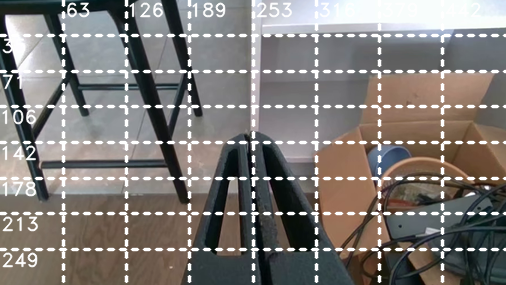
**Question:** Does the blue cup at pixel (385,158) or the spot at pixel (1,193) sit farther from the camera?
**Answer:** The spot at pixel (1,193).

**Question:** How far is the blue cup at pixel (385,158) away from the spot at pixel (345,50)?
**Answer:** 41.4 cm.

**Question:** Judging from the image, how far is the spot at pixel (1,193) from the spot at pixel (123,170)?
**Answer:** 34.8 cm.

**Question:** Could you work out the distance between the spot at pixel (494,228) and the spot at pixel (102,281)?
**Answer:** 75.2 cm.

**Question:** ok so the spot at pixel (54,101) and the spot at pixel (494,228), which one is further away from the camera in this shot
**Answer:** The spot at pixel (54,101).

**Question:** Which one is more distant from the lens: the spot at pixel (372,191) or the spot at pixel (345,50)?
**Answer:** The spot at pixel (345,50).

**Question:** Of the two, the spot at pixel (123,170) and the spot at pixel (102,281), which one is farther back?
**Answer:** The spot at pixel (123,170).

